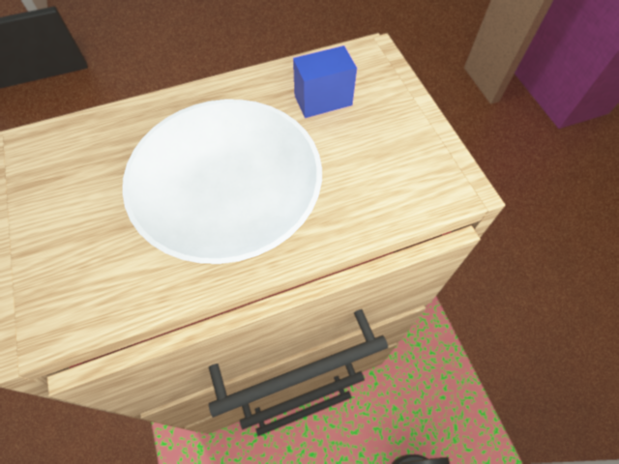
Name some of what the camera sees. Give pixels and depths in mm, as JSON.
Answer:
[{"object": "bowl", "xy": [221, 181], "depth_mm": 300}]

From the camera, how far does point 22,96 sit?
186.0 cm

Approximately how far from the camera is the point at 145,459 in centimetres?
122.0

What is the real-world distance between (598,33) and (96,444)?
2.075 meters

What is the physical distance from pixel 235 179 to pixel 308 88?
8.2 centimetres

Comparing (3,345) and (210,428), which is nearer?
(3,345)

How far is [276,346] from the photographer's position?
35.0cm

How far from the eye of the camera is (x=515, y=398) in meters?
1.297

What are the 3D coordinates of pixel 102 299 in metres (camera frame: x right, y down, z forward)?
(-0.127, 0.041, 0.264)

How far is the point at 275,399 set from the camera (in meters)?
0.605

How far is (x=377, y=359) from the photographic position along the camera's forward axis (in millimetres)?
634

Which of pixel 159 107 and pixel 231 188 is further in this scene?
pixel 159 107

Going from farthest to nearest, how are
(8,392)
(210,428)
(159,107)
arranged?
(8,392), (210,428), (159,107)

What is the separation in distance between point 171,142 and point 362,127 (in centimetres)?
14.0

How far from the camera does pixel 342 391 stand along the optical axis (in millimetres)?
616

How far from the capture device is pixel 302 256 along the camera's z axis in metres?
0.278

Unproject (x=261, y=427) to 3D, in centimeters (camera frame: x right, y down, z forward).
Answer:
(-6.6, 26.9, 59.3)

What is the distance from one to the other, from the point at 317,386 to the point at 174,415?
261mm
